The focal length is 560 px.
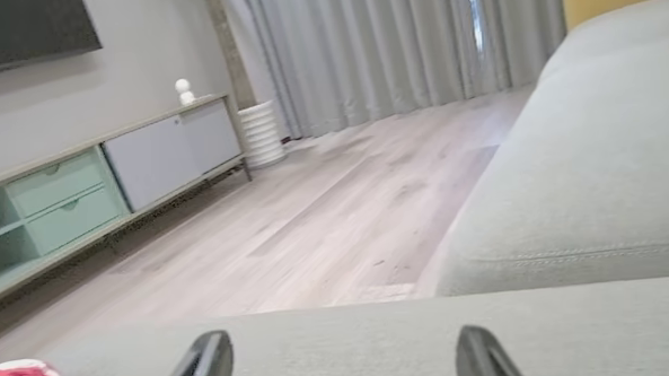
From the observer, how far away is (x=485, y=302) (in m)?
0.397

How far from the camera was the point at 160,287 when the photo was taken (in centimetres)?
190.7

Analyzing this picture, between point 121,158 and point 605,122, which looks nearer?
point 605,122

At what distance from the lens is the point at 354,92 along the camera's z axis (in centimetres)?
399.0

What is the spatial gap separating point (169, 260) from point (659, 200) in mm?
1934

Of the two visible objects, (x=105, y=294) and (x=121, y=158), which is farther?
(x=121, y=158)

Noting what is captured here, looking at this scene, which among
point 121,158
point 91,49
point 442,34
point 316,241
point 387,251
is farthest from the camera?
point 442,34

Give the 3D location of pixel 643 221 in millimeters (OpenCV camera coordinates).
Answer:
(283, 31, 510)

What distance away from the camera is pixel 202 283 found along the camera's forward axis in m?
1.797

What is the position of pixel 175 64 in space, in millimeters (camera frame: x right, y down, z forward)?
(-907, -682, 3373)

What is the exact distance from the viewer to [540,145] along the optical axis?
0.793m

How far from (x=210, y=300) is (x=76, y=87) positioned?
163.4 cm

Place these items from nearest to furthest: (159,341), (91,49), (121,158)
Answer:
(159,341) < (121,158) < (91,49)

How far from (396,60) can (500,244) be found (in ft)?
11.023

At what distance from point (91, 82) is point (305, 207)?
132.5 centimetres

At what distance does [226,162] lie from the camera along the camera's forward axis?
3076mm

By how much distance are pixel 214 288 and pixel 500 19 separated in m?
2.560

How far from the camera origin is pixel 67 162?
223.6 cm

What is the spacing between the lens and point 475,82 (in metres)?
3.657

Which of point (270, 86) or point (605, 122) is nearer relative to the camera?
point (605, 122)

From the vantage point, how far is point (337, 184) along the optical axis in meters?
2.535

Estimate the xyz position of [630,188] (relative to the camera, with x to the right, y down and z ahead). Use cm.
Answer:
(29.2, 0.1, 55.7)

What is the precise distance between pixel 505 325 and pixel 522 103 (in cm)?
284.0
